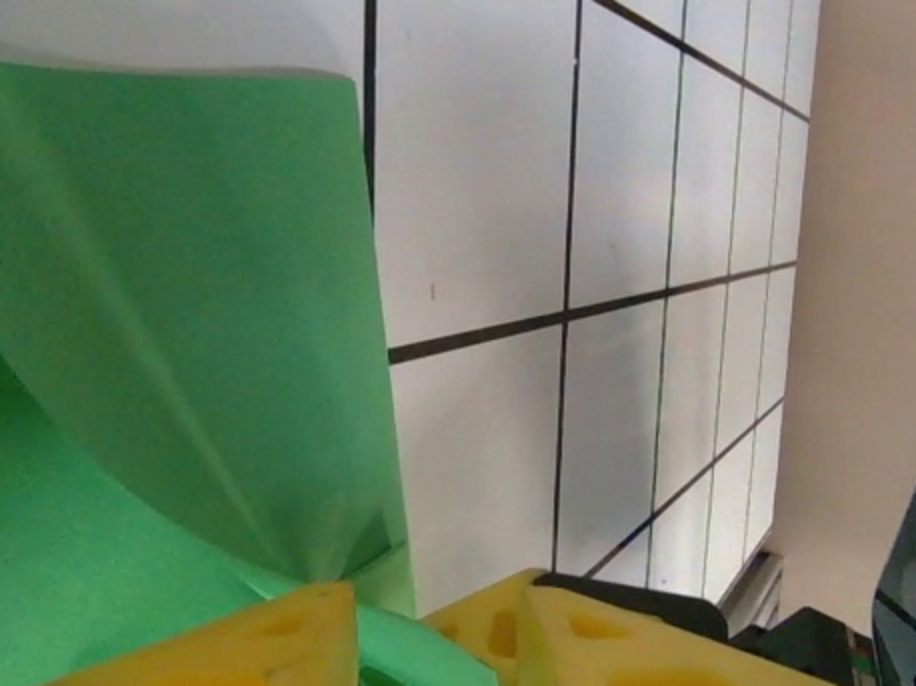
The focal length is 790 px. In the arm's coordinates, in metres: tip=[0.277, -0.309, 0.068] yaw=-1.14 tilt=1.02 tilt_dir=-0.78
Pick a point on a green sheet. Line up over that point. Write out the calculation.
Green sheet: at (41, 567)
Going straight down, the gripper lands at: (128, 521)
Offset right in the picture ≈ -0.014 m
Offset up in the picture ≈ -0.002 m
Picture right, in the arm's axes = (cos(yaw), sin(yaw)) = (cos(-1.14), sin(-1.14)) = (0.418, -0.909)
Picture up, in the arm's axes = (-sin(yaw), cos(yaw)) = (0.909, 0.418)
Move = offset right · picture right + offset up · picture up = -0.014 · (0.418, -0.909) + (-0.002) · (0.909, 0.418) = (-0.008, 0.012) m
Goal = tip + move = (0.277, -0.309) + (-0.008, 0.012) = (0.269, -0.297) m
Distance to move = √((-0.008)² + 0.012²) = 0.014 m
Lined up before moving (within 0.02 m)? 0.014 < 0.02, so yes
